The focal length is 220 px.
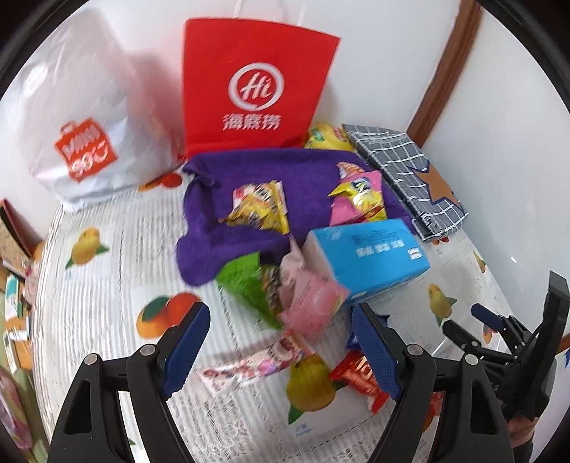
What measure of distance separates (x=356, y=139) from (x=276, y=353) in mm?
442

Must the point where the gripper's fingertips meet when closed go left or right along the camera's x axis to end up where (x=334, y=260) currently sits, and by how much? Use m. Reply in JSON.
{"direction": "right", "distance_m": 0.053}

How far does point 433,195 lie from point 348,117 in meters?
0.30

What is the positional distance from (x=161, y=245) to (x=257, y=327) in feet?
0.53

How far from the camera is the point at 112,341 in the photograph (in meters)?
0.17

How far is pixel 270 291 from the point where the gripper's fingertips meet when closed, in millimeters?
91

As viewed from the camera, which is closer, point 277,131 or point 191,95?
point 191,95

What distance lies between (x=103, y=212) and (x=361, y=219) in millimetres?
410

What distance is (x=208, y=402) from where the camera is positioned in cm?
16.2

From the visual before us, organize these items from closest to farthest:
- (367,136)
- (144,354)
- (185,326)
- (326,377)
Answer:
(144,354)
(185,326)
(326,377)
(367,136)

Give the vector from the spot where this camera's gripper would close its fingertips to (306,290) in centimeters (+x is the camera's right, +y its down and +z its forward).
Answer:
(2.3, 0.6, 7.2)

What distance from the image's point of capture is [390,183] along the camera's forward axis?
38.8 cm

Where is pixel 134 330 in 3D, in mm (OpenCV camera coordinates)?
(-159, 90, 185)

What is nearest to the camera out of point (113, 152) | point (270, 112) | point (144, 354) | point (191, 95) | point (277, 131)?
point (144, 354)

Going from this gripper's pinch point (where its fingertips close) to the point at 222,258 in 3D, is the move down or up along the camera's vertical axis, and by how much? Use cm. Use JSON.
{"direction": "up", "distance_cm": 2.3}

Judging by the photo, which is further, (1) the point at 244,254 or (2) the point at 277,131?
(2) the point at 277,131

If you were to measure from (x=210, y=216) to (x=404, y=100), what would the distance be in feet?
2.16

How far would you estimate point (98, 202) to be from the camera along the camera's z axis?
267mm

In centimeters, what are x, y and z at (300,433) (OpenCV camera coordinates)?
(1.8, 17.8, 15.3)

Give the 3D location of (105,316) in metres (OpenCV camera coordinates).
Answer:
(-0.204, 0.079, 0.182)

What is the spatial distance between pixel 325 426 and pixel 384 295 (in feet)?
0.60

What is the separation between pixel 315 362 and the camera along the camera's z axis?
8.14 inches

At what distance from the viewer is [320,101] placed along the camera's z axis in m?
0.43

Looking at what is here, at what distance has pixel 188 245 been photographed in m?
0.22

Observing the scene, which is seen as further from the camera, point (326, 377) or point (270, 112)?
point (270, 112)

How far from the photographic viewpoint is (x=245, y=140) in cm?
35.1

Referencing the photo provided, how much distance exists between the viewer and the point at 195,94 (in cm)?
24.8
